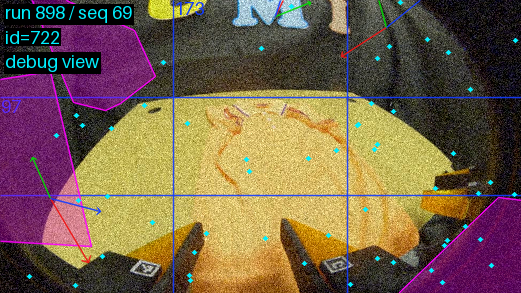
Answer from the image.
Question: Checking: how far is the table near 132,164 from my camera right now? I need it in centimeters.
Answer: 29.6

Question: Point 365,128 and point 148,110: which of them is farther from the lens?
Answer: point 148,110

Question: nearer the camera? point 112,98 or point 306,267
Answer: point 306,267

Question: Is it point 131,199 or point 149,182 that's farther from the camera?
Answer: point 149,182

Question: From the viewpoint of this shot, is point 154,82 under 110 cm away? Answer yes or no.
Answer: yes

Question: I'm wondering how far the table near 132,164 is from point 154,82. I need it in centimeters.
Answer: 60.3

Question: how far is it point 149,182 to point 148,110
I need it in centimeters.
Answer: 47.2

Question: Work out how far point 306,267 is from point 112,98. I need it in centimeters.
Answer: 106.4

